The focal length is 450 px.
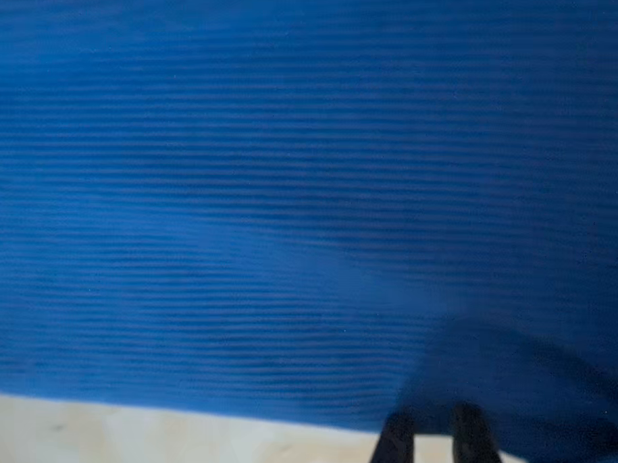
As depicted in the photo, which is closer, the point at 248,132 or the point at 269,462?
the point at 248,132

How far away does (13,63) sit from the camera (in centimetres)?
9.3

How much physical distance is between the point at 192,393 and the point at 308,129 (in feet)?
0.213

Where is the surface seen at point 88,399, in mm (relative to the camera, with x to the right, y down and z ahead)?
(-48, 36, 127)

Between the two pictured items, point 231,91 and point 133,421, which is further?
point 133,421

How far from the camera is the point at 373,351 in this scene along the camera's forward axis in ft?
0.309

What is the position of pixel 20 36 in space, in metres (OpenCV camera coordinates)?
(-0.046, -0.031, 0.088)

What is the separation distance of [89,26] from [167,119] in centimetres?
1.7

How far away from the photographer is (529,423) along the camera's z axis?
88 millimetres

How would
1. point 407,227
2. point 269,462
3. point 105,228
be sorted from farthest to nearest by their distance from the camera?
point 269,462, point 105,228, point 407,227

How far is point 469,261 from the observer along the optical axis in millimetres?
81

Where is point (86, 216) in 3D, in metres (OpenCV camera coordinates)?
(-0.040, -0.003, 0.102)

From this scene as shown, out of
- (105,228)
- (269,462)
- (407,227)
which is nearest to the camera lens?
(407,227)

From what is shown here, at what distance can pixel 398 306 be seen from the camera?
0.089 m

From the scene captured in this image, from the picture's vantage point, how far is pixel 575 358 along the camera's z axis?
0.080 m

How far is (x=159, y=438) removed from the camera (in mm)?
136

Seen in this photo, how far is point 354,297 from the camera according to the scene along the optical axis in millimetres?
91

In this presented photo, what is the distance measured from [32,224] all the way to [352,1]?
0.076 meters

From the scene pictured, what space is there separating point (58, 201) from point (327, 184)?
52 millimetres

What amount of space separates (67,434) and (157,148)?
3.64 inches

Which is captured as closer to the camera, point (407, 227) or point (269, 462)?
point (407, 227)

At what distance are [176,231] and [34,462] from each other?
0.097 metres

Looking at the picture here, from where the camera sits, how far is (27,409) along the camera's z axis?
148 millimetres
